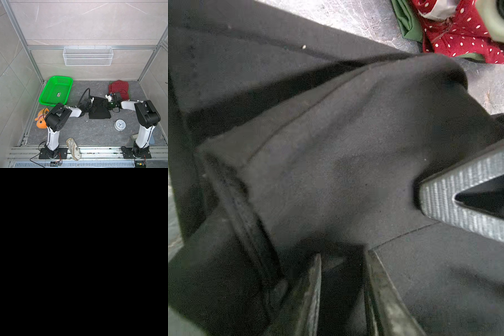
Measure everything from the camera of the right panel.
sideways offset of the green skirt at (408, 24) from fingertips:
0.067 m to the right.
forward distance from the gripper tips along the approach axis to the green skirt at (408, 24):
0.162 m.
